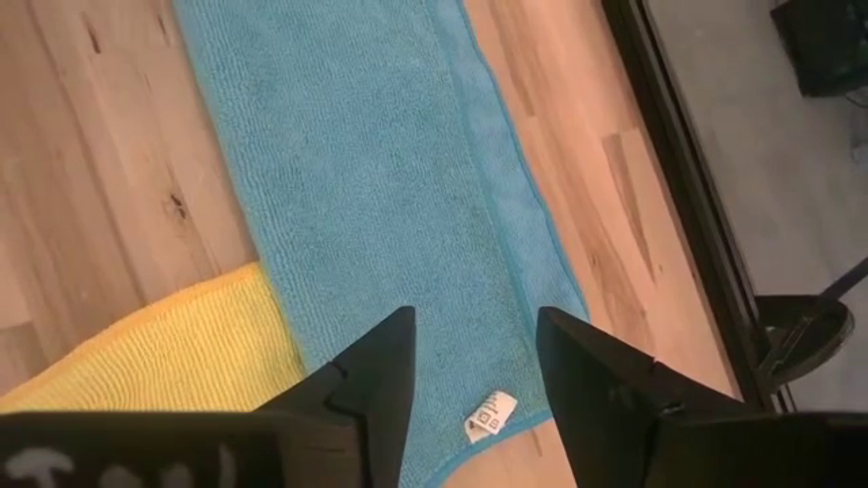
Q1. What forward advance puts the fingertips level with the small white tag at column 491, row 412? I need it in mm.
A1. 85

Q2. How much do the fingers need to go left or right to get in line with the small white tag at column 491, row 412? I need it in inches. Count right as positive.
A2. 0.7

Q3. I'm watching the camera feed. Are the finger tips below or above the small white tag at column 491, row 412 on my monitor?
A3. above

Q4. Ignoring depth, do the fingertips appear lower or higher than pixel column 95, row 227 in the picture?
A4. lower

